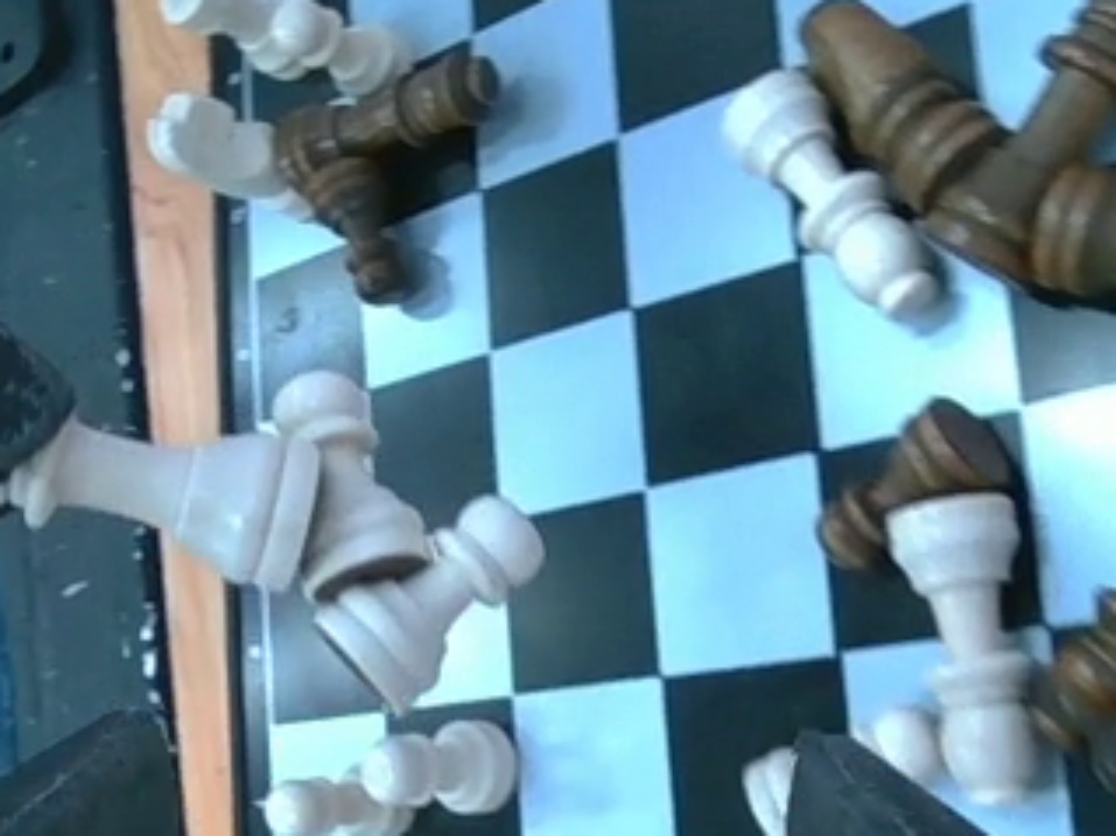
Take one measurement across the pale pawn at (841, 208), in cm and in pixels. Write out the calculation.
Physical size ≈ 4.5 cm
Edge pixels: (748, 84), (920, 313)
Size in the image = √((920 − 748)² + (313 − 84)²) = 286 px
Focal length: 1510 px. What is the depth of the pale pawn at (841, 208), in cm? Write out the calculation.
Distance = focal length × physical size ÷ size in the image = 1510 × 4.5 ÷ 286 = 23.8 cm
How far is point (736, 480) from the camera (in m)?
0.242
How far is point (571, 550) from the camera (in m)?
0.262
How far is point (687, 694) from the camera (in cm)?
24.5
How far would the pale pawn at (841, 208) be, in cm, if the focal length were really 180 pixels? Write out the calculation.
Distance = focal length × physical size ÷ size in the image = 180 × 4.5 ÷ 286 = 2.8 cm
